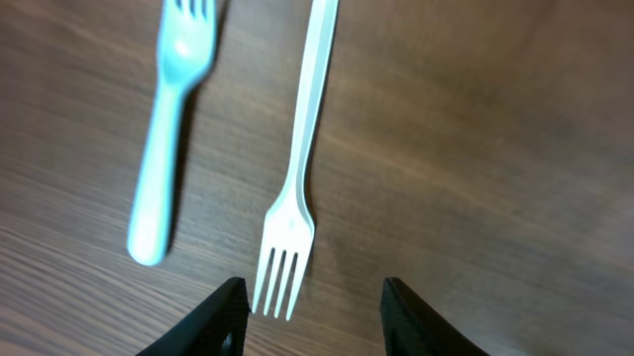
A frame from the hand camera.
Would the white fork located at (289, 225) have a smaller row number than the pale fork located at (185, 45) in an image array where row 0 is the top? no
If I poke the left side of the white fork located at (289, 225), as seen in the image, does it move closer to the pale fork located at (185, 45)? no
To separate the white fork located at (289, 225) from the pale fork located at (185, 45) by inserting the gripper between them, on which side of the white fork located at (289, 225) does it enter in the image, right or left? left
